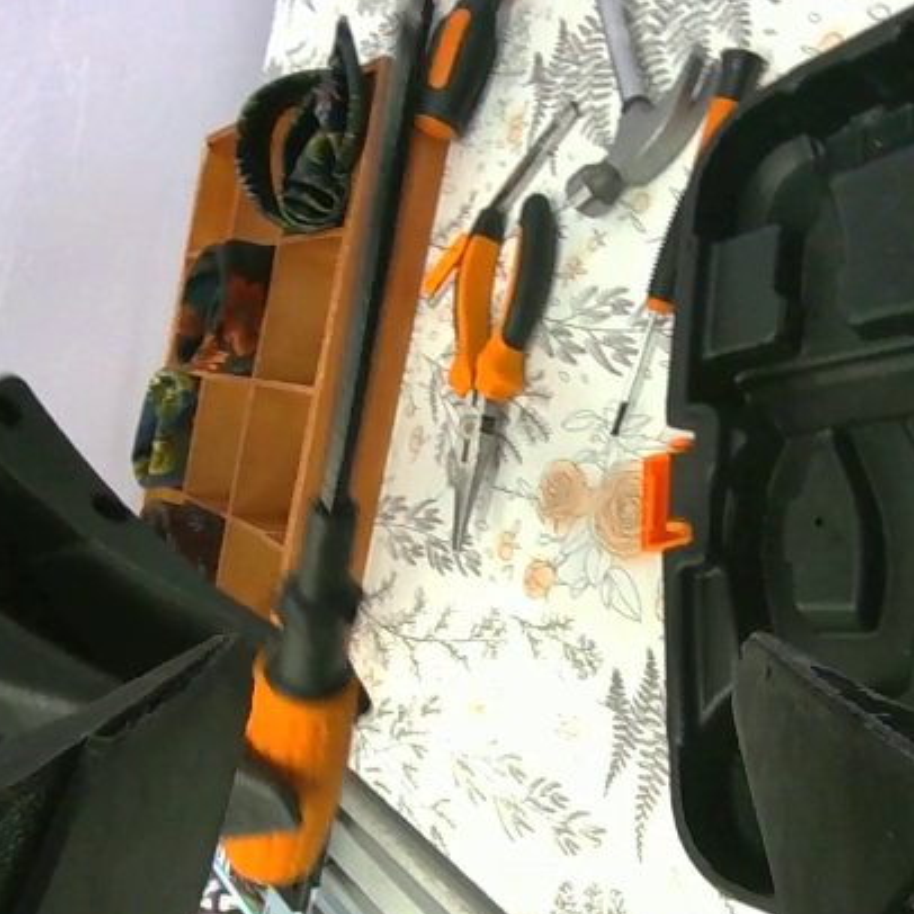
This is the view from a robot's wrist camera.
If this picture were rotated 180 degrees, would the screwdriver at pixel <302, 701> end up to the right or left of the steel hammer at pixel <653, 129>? Right.
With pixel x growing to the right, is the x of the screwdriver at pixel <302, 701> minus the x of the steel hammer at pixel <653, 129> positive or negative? Negative.
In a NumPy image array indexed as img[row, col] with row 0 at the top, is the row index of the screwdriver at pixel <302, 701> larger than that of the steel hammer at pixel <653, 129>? Yes.
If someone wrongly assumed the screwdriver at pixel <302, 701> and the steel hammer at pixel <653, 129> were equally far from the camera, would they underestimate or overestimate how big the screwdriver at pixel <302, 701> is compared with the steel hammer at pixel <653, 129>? Overestimate.
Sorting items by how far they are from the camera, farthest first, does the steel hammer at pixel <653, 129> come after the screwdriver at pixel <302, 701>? No.
